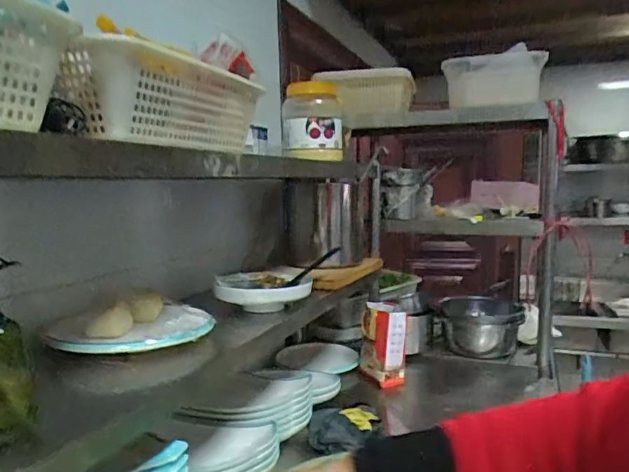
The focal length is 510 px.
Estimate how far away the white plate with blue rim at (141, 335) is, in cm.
81.6
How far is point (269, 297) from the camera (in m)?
1.01
